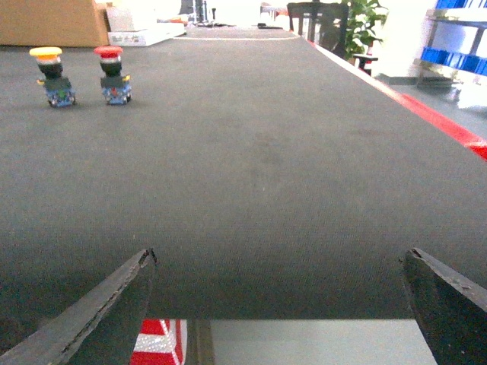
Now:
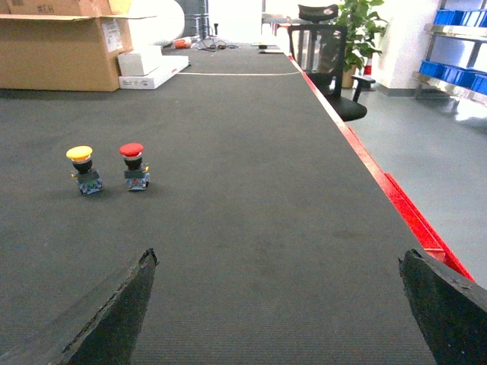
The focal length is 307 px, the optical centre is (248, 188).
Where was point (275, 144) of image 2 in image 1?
[276, 78]
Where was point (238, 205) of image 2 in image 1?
[234, 114]
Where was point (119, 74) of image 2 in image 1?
[108, 30]
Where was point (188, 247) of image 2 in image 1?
[172, 142]
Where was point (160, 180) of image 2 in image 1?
[144, 98]
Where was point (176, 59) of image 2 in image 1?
[171, 25]
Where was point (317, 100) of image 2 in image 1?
[321, 53]
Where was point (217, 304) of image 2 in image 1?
[205, 185]
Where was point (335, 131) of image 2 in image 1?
[341, 71]
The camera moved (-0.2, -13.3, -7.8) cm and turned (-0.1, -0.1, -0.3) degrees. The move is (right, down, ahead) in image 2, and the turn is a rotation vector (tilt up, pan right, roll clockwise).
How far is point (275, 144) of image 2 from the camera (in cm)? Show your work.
Same point in image 1: (276, 78)
Lens distortion: small
Corrected for the turn = (276, 78) rotated by (0.1, 0.1, 0.3) degrees = (277, 78)
Parallax in y = 78 − 144 = -66 px
Pixels from centre = 78 − 188 = -110 px
Depth = (focal length × move down − pixels from centre × move ahead) ÷ parallax = (307 × (-13.3) − (-110) × (-7.8)) ÷ (-66) = (-4083.1 − 858) ÷ (-66) = -4941.1 ÷ (-66) = 74.9 cm
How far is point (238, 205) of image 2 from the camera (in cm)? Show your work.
Same point in image 1: (234, 114)
Lens distortion: small
Corrected for the turn = (234, 114) rotated by (0.1, 0.1, 0.3) degrees = (235, 113)
Parallax in y = 113 − 205 = -92 px
Pixels from centre = 113 − 188 = -75 px
Depth = (focal length × move down − pixels from centre × move ahead) ÷ parallax = (307 × (-13.3) − (-75) × (-7.8)) ÷ (-92) = (-4083.1 − 585) ÷ (-92) = -4668.1 ÷ (-92) = 50.7 cm
